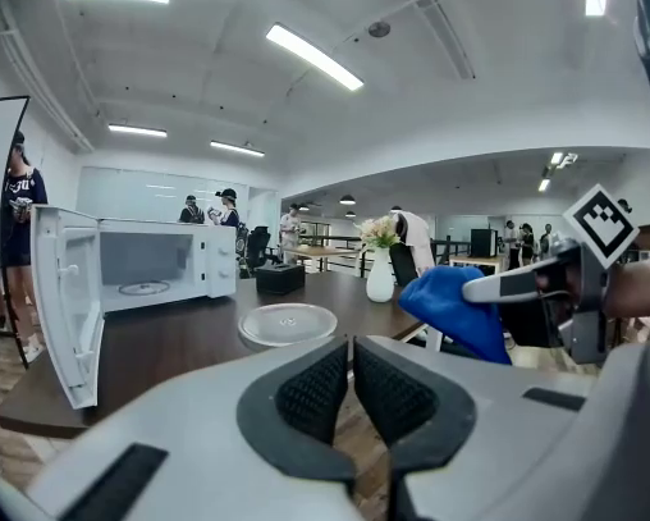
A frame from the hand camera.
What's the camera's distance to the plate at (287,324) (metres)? 0.50 m
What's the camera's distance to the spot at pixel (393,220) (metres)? 0.65 m
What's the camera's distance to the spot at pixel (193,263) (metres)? 0.59 m
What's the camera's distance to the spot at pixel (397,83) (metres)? 2.30 m
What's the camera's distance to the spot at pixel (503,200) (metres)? 3.05 m
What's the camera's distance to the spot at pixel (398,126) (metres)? 2.70 m
